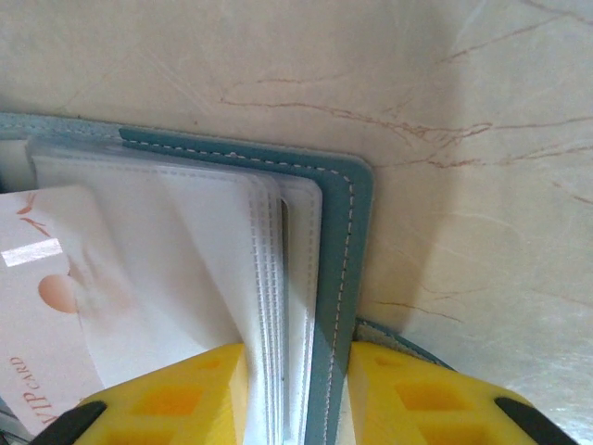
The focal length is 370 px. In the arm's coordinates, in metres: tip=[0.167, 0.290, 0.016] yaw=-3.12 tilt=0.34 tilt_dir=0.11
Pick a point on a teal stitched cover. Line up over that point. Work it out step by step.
Teal stitched cover: at (343, 176)
Going straight down, the gripper lands at: (297, 361)
Gap right in the picture ≈ 0.008 m
Gap up in the picture ≈ 0.050 m
Picture right, in the arm's axes = (cos(yaw), sin(yaw)) = (cos(-3.12), sin(-3.12)) = (-1.000, -0.022)
Picture up, in the arm's axes = (-sin(yaw), cos(yaw)) = (0.022, -1.000)
Move = gap right * picture right + gap up * picture up = 0.008 * (-1.000, -0.022) + 0.050 * (0.022, -1.000) = (-0.007, -0.050) m
Goal = tip + move = (0.167, 0.290) + (-0.007, -0.050) = (0.160, 0.240) m
Distance to move = sqrt((-0.007)^2 + (-0.050)^2) = 0.050 m
Already lined up (within 0.02 m)? 0.050 >= 0.02, so no
